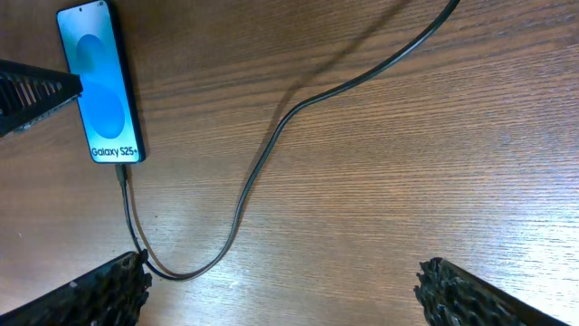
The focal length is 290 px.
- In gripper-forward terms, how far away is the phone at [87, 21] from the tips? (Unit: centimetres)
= 24.6
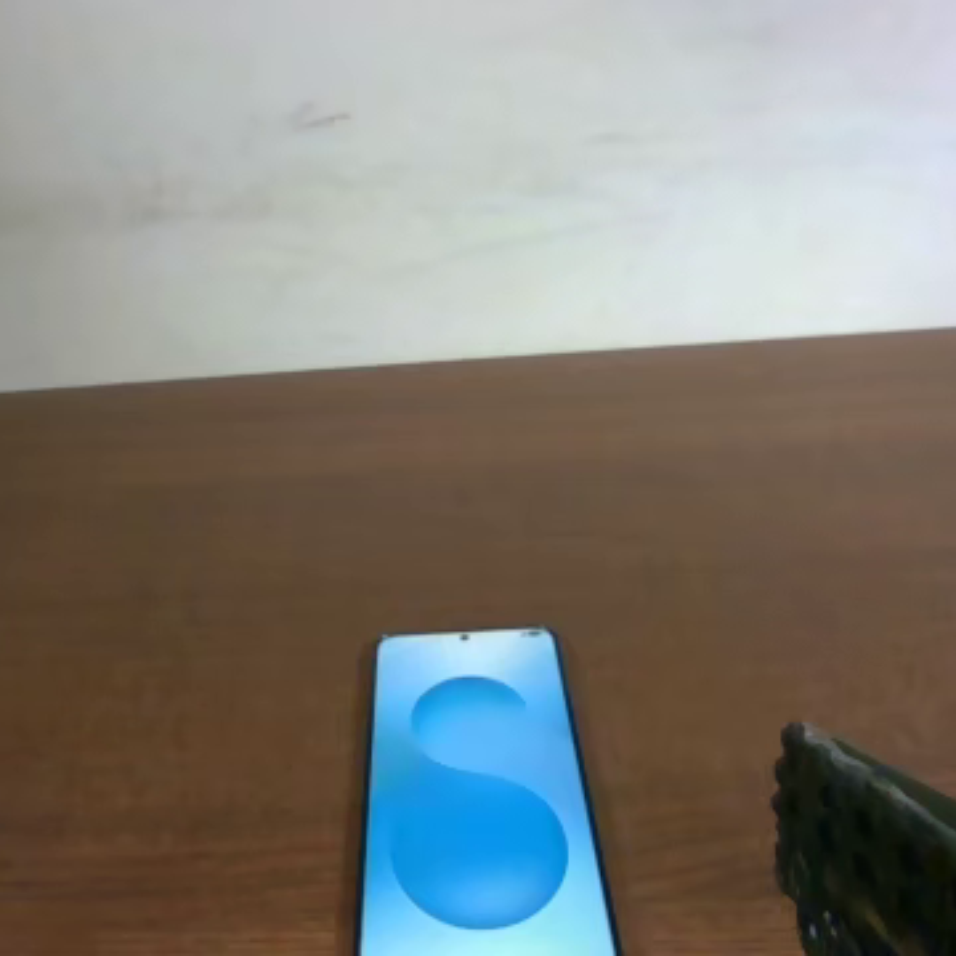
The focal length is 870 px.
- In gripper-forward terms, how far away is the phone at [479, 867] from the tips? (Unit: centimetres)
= 11.6
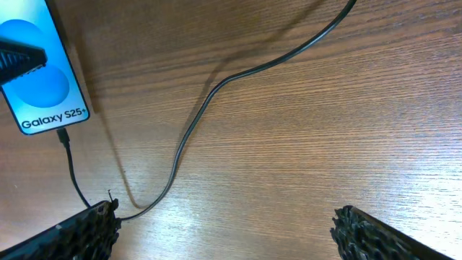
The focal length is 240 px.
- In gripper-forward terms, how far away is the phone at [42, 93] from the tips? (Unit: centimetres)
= 19.9
